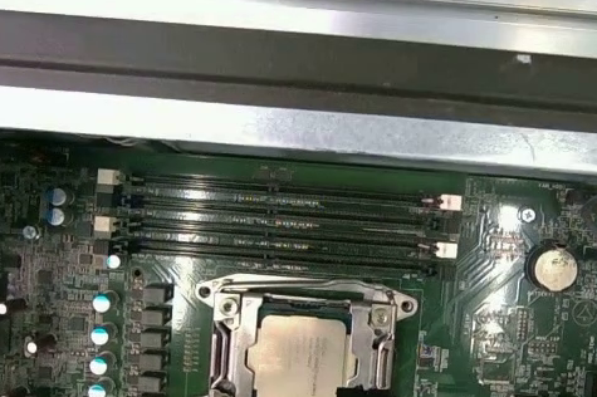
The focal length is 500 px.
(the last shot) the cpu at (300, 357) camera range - 229mm.
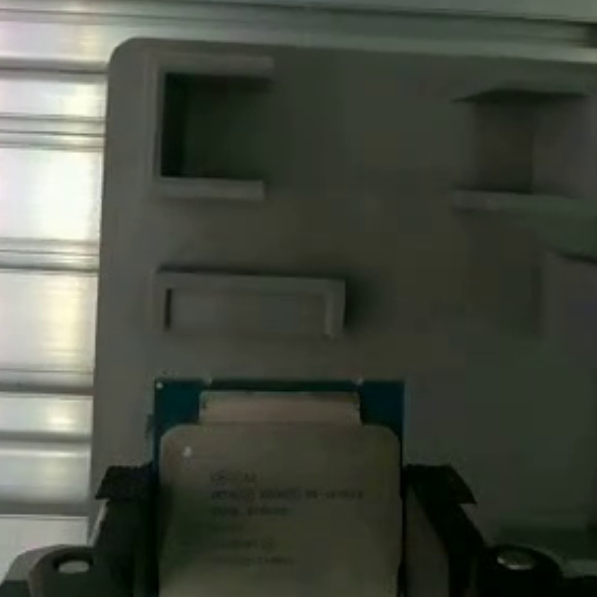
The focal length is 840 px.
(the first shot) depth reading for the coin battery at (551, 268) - 232mm.
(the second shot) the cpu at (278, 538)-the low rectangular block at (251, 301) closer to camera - The cpu.
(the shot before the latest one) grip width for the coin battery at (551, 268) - 24mm.
